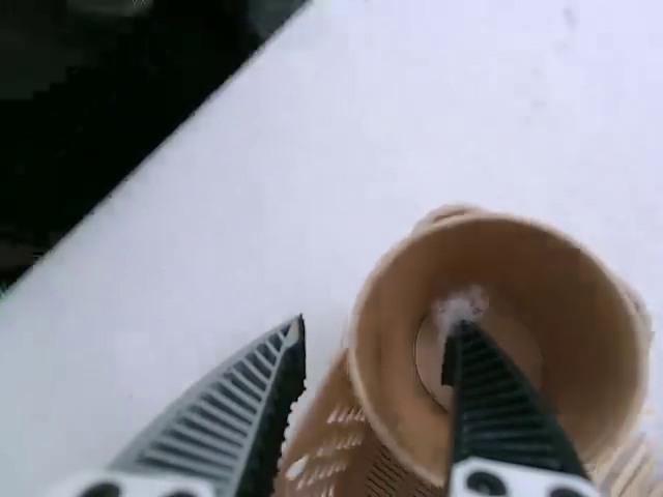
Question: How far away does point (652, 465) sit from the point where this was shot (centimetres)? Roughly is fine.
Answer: 25 cm or so.

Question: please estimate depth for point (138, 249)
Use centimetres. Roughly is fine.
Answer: The depth is 33 cm.

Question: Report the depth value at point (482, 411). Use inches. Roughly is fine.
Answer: Point (482, 411) sits about 4 in away.

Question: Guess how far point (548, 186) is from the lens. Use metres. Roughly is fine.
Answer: Around 0.29 m.

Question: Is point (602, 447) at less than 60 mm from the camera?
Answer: No.

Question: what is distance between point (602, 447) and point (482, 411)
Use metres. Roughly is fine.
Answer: It's about 0.06 m.

